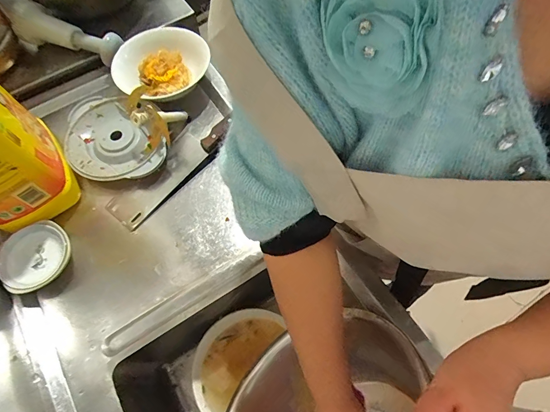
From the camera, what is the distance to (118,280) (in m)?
0.499

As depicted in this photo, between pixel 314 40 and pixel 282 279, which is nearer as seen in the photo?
pixel 314 40

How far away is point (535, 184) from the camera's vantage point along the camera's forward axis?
17.9cm

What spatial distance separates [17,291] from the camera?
0.469 m

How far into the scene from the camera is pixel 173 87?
62.2 centimetres

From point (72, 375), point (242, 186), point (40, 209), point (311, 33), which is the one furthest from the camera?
point (40, 209)

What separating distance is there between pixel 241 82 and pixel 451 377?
0.284m

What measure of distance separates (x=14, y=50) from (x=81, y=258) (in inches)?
15.32

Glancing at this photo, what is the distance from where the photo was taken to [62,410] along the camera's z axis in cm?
43.1

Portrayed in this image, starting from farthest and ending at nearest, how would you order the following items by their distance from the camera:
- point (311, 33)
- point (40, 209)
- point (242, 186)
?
point (40, 209) > point (242, 186) > point (311, 33)

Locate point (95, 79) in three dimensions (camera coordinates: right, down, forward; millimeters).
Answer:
(-335, -235, 645)

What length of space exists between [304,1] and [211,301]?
0.411 meters

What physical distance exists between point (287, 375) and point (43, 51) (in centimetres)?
69.6

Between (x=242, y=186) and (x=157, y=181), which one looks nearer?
(x=242, y=186)

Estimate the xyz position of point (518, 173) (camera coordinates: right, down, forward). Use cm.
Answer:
(13.6, -1.8, 19.0)

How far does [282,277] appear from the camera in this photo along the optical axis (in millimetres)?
346

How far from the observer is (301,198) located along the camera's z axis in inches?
10.89

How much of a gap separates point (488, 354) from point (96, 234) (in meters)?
0.530

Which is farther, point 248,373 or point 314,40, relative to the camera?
point 248,373

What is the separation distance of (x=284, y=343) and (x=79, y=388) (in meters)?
0.273

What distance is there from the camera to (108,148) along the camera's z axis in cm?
58.0

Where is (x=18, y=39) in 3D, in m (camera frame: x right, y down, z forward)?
(-0.444, -0.288, 0.603)

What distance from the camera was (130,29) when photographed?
0.658 meters
